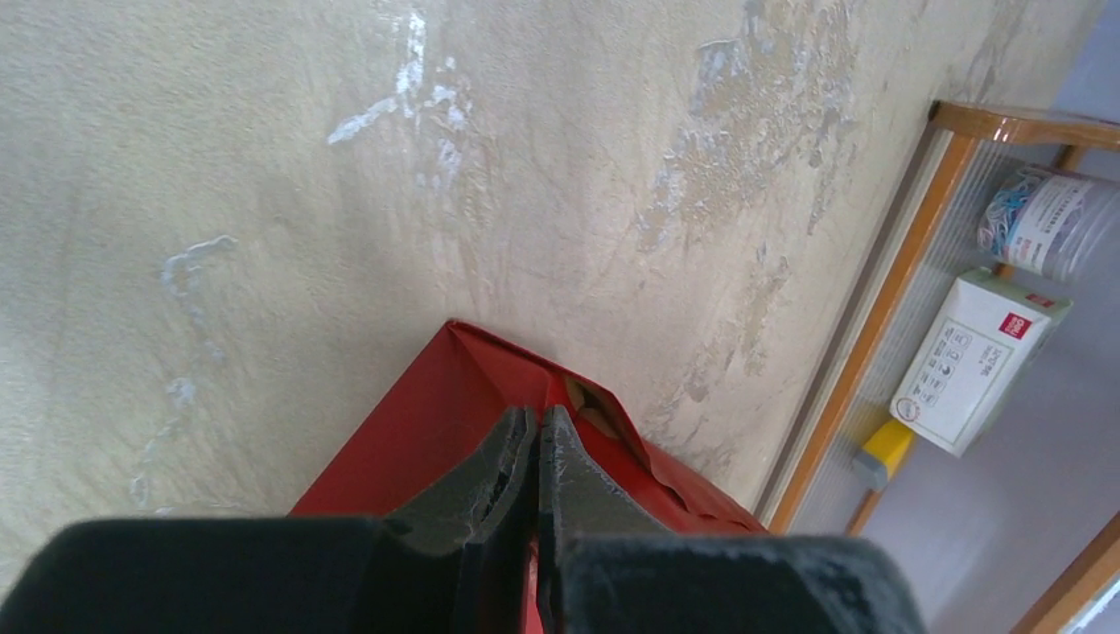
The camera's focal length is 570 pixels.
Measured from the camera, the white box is 13.5 inches away.
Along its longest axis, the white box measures 4.5 inches.
